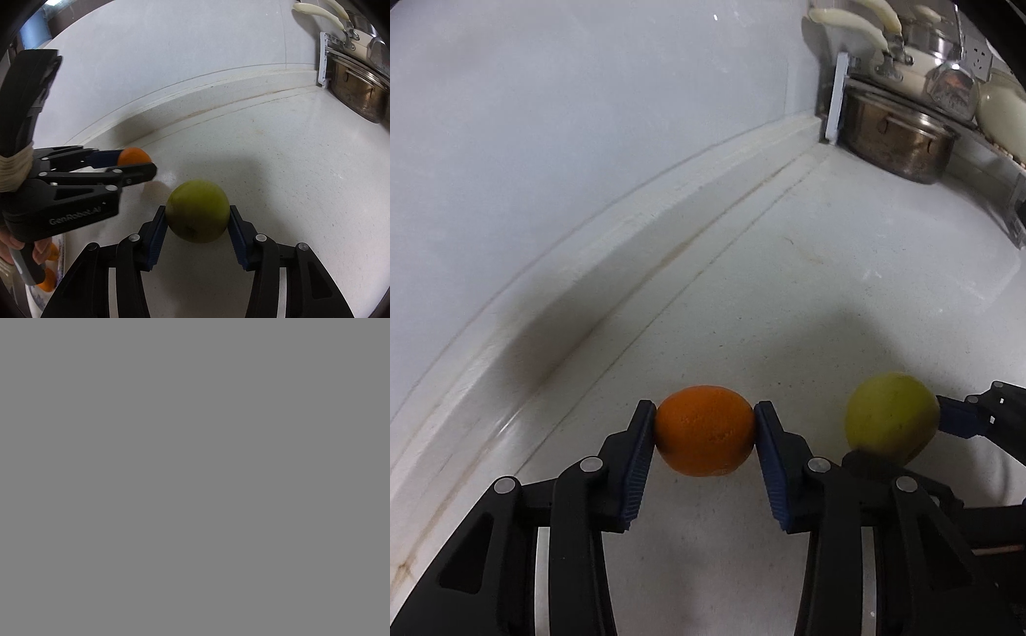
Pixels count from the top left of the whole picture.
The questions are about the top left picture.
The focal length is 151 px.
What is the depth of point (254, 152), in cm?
17.3
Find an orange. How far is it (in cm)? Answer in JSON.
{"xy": [133, 157], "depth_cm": 15.0}
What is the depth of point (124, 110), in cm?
21.4
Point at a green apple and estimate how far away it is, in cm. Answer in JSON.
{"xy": [198, 210], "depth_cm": 9.2}
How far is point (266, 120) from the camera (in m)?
0.208
